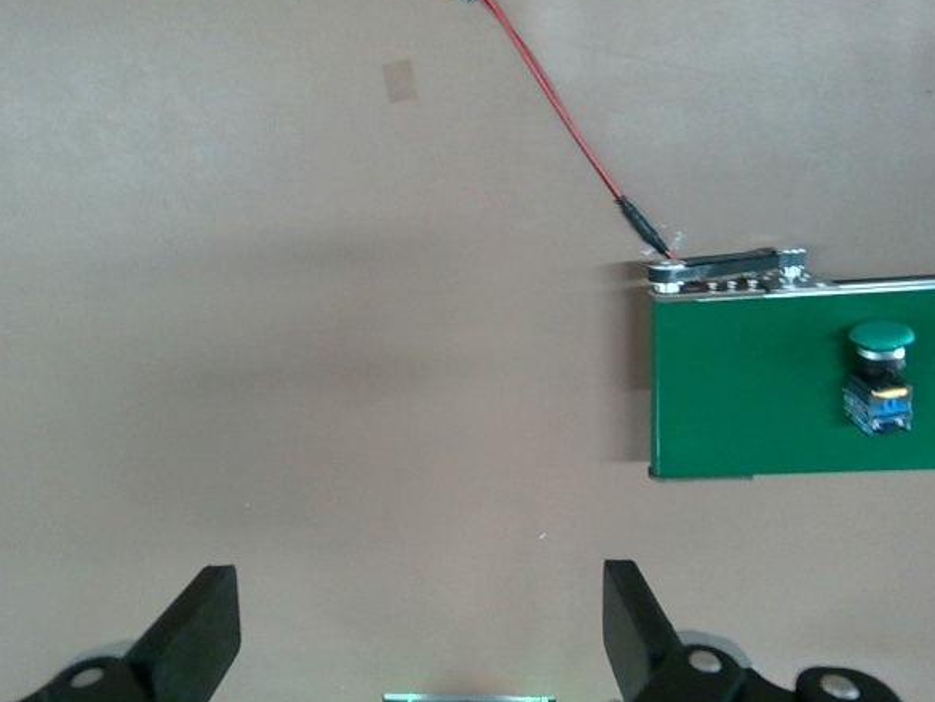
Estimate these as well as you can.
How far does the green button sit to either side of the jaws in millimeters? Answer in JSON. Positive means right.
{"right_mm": 315}
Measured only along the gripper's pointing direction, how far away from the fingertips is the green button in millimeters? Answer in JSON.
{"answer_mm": 291}
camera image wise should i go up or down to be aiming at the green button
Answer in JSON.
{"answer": "up"}
